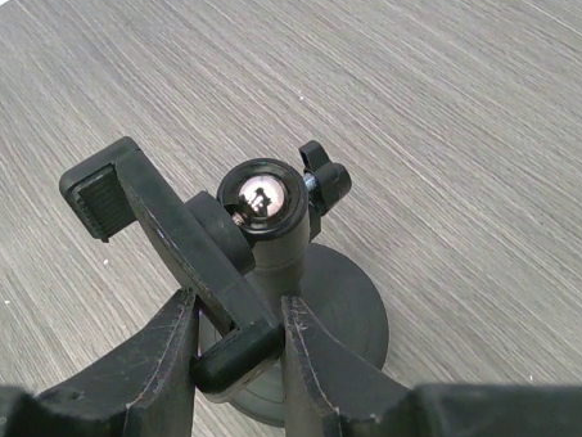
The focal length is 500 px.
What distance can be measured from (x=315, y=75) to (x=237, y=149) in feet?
0.284

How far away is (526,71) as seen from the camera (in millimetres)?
382

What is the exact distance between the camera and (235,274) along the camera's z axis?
0.394 ft

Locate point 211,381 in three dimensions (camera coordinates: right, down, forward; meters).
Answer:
(-0.018, 0.037, 0.112)

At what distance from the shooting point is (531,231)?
32.6 centimetres

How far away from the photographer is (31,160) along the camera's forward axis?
37.5 cm

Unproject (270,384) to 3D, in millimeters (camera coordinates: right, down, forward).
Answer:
(-12, 94, 278)

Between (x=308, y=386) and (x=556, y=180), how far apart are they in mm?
316

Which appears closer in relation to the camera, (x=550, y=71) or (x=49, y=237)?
(x=49, y=237)

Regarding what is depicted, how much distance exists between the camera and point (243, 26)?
42.1cm

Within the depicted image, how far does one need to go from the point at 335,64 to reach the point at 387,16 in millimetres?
63

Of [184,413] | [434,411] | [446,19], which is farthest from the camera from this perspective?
[446,19]

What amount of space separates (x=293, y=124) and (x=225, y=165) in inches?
2.31

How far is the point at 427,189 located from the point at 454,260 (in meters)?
0.052

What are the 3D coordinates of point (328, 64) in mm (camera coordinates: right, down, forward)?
(28, -117, 397)

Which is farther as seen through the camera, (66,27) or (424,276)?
(66,27)

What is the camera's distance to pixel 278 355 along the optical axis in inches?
4.69

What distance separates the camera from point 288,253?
0.153 metres

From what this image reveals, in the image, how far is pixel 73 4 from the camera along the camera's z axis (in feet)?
1.468

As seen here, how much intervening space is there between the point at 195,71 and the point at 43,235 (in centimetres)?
17.4

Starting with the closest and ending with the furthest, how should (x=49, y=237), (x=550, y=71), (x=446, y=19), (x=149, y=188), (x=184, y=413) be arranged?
(x=184, y=413), (x=149, y=188), (x=49, y=237), (x=550, y=71), (x=446, y=19)

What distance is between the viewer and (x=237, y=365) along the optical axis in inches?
4.45
